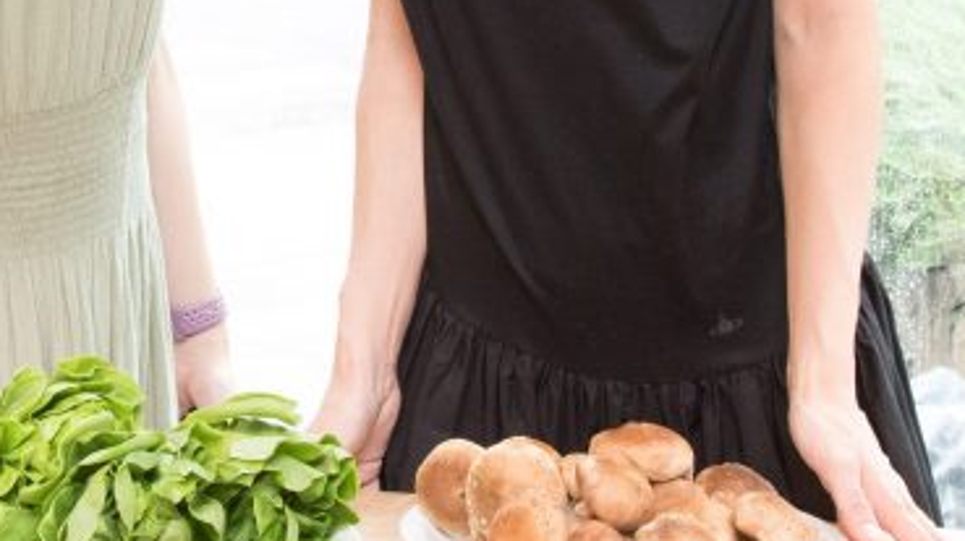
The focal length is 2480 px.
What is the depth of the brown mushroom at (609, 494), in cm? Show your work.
Opposite edges: (573, 494), (654, 494)
Physical span ~ 4.9 cm
Span in the image = 654 - 573 = 81 px
Depth = focal length * physical span / span in the image = 2480 * 4.9 / 81 = 150.0 cm
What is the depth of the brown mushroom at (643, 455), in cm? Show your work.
Opposite edges: (597, 433), (693, 475)
Physical span ~ 6.5 cm
Span in the image = sqrt((693 - 597)**2 + (475 - 433)**2) = 105 px
Depth = focal length * physical span / span in the image = 2480 * 6.5 / 105 = 153.5 cm
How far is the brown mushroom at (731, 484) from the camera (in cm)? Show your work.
Opposite edges: (695, 479), (777, 496)
Physical span ~ 5.2 cm
Span in the image = sqrt((777 - 695)**2 + (496 - 479)**2) = 84 px
Depth = focal length * physical span / span in the image = 2480 * 5.2 / 84 = 153.5 cm
